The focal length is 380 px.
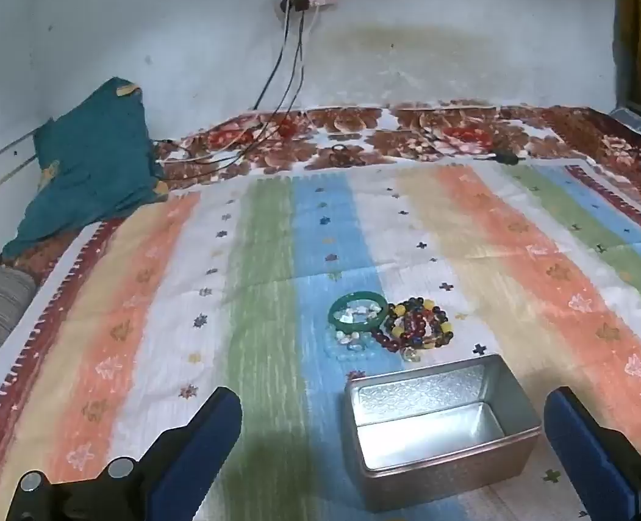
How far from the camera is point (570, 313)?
1.345 ft

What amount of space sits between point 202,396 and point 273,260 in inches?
10.22

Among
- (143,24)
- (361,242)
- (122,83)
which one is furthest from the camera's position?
(122,83)

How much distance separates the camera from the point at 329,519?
244 mm

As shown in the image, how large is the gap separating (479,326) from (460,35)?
99.3cm

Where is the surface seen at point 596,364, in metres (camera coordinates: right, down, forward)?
(0.311, 0.117, 0.330)

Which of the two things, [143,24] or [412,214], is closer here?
[412,214]

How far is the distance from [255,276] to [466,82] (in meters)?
0.96

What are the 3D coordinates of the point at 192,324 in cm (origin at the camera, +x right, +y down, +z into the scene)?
(-17.0, 8.0, 46.8)

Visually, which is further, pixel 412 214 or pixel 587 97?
pixel 587 97

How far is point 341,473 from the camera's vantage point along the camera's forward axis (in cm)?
28.2

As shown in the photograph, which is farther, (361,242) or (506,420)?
(361,242)

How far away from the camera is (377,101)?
3.565 ft

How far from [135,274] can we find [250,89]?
0.71 m

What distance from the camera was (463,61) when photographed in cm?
101.2

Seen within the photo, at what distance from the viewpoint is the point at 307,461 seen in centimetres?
29.6

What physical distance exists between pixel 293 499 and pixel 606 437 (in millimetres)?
269

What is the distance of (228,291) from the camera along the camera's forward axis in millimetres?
519

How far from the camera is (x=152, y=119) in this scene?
1.07m

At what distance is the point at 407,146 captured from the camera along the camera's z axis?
0.94m

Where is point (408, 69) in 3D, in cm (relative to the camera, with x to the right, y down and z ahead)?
(24.7, -59.6, 103.0)

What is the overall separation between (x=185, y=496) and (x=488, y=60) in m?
1.30

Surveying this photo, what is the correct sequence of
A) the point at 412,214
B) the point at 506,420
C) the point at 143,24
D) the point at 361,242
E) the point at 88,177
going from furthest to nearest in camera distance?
the point at 143,24, the point at 88,177, the point at 412,214, the point at 361,242, the point at 506,420
